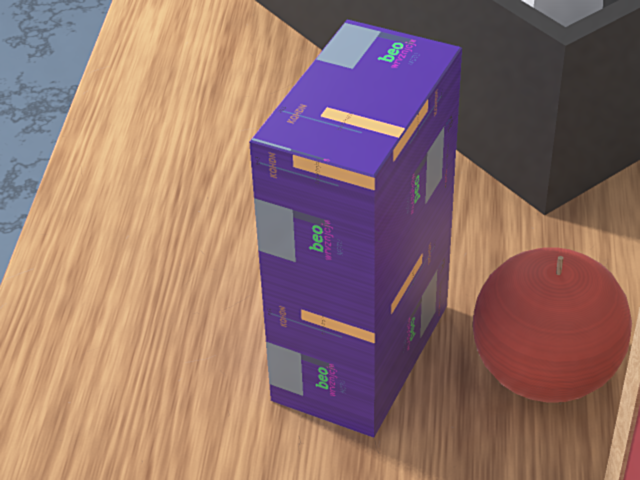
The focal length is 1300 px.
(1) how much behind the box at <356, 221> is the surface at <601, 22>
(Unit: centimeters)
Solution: 14.3 cm
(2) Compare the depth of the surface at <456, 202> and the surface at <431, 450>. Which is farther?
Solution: the surface at <456, 202>
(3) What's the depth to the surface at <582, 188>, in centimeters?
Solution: 77.1 cm
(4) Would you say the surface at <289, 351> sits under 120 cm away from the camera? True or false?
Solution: true
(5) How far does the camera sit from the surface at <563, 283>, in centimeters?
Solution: 62.0 cm
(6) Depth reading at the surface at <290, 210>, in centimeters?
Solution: 56.4 cm
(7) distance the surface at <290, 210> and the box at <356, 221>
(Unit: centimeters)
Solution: 3.2 cm
